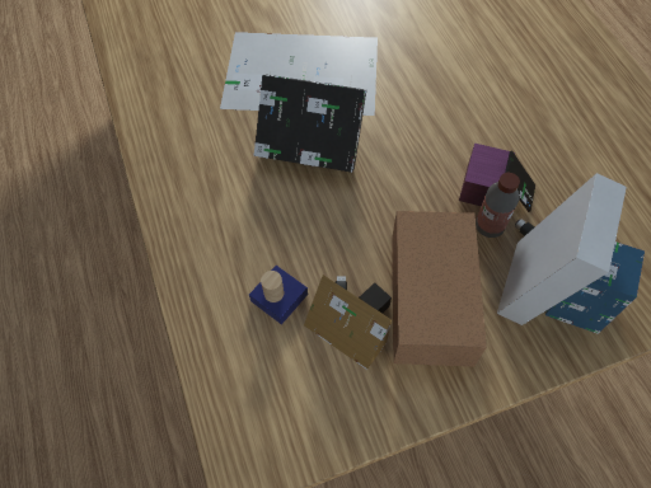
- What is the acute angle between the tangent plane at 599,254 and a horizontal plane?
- 12°
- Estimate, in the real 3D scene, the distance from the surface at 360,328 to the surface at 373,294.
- 7 cm
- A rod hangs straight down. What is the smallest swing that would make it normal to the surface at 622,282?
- 0°
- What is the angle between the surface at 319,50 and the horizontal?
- 0°
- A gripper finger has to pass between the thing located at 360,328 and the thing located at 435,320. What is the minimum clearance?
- 1 cm
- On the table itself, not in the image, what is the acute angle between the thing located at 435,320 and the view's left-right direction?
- 87°
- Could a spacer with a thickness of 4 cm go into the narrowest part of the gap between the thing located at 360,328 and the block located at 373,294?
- nope
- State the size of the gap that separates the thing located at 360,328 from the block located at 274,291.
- 3 cm
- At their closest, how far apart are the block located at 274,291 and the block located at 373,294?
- 8 cm
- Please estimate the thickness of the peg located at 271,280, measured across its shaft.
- 3 cm
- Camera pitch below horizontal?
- 61°
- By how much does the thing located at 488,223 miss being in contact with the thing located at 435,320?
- 3 cm
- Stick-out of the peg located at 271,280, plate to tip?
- 5 cm
